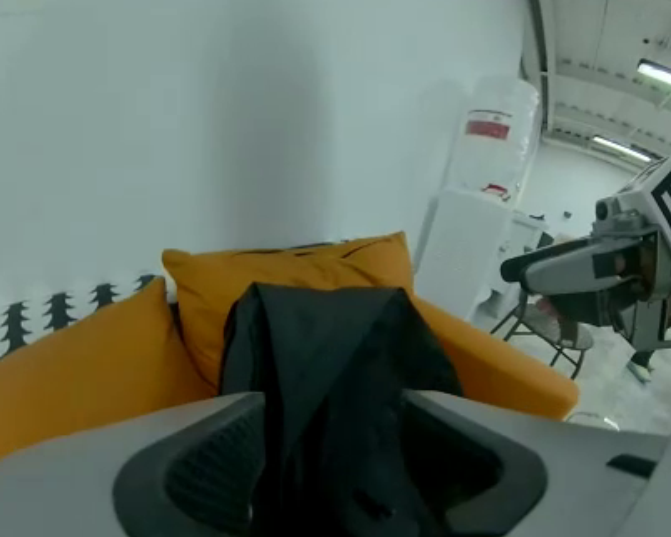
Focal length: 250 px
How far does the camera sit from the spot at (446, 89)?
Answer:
84.6 centimeters
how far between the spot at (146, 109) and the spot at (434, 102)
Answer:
93.6 centimeters
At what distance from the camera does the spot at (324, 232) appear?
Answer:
67.0 centimeters
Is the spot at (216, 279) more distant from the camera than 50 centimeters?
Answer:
No
